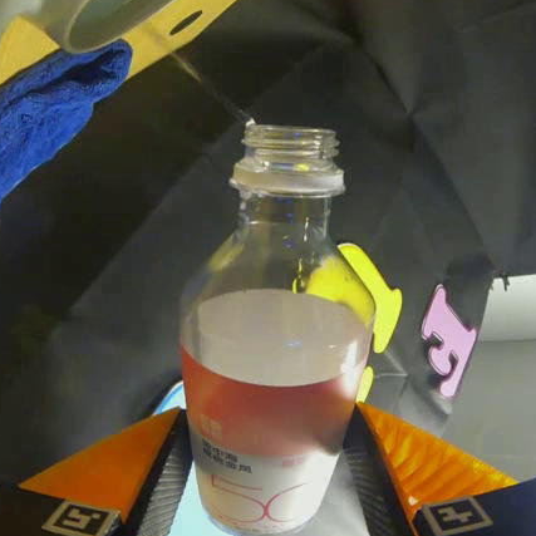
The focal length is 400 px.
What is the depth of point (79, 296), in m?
0.452
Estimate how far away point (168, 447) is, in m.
0.107
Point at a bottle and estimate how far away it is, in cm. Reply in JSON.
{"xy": [276, 303], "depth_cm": 10.0}
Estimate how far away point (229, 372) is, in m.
0.099
